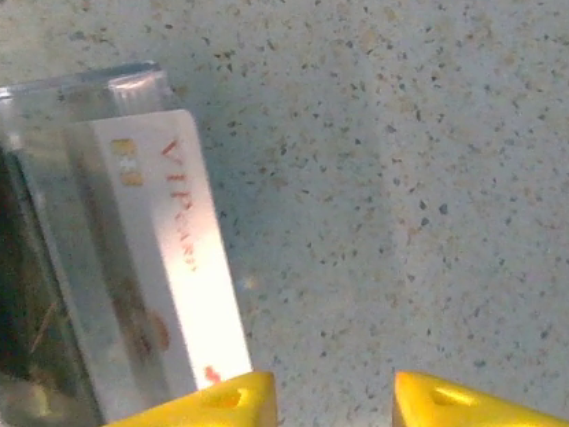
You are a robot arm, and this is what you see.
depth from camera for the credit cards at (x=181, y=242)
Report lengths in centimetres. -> 12.6 cm.
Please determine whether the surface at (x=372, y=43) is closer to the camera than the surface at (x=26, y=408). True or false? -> False.
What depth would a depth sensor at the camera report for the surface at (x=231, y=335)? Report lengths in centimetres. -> 12.8 cm.
